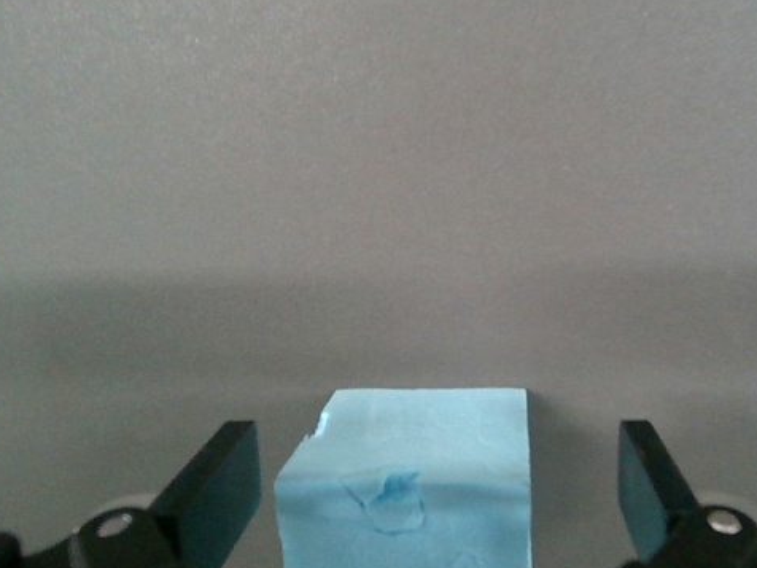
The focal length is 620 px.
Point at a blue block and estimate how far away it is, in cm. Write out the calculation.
Pixel: (404, 497)
Opposite edges: (277, 498), (530, 496)
Span in the image = √((530 − 277)² + (498 − 496)²) = 253 px
Physical span ≈ 5.7 cm
Distance = focal length × physical span ÷ span in the image = 620 × 5.7 ÷ 253 = 14.0 cm
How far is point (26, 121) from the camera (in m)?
0.19
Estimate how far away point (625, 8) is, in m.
0.18
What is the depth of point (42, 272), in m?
0.20
